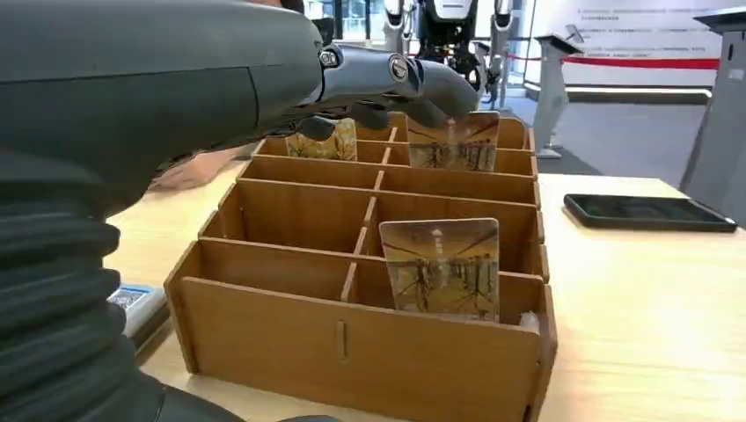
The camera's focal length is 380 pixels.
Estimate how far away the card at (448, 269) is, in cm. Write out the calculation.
True span ≈ 5.1 cm
Edges: (387, 269), (498, 269)
Apparent span = 498 − 387 = 111 px
Distance from the camera = focal length × true span ÷ apparent span = 380 × 5.1 ÷ 111 = 17.5 cm
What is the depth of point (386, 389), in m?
0.197
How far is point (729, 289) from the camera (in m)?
0.314
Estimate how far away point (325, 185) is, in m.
0.261
